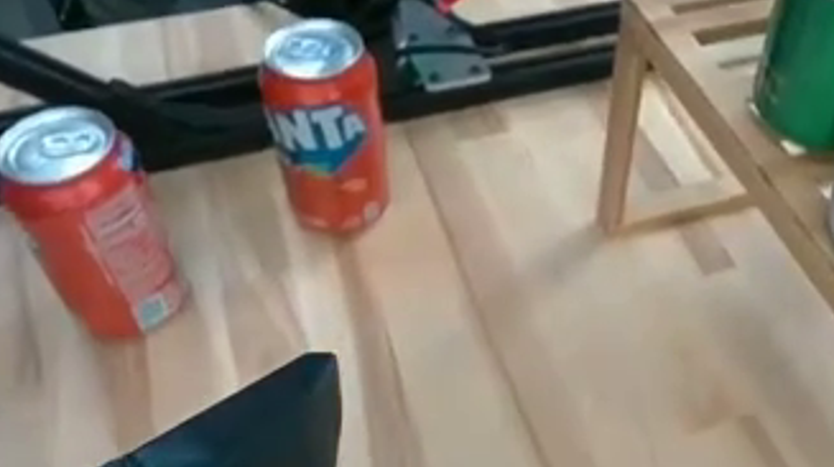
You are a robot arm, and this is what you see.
<question>Next: overall length of the orange can seen at 322,85. Measure in millimeters. No need to be exact. Digits only.</question>
<answer>123</answer>
<question>Along the viewing direction, how far away is the orange can seen at 322,85? Measure in millimeters. No need to be exact. Digits only.</question>
<answer>441</answer>
<question>The orange can seen at 322,85: how wide? Measure in millimeters. No need to be exact. Digits only.</question>
<answer>61</answer>
